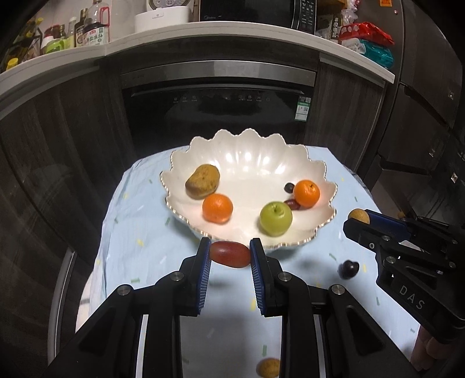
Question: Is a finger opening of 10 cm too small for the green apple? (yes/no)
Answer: no

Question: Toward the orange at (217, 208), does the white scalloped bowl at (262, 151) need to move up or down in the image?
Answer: down

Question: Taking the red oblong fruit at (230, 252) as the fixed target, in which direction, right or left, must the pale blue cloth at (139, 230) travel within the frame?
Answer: right

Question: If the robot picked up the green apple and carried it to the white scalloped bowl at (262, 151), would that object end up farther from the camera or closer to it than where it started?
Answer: farther

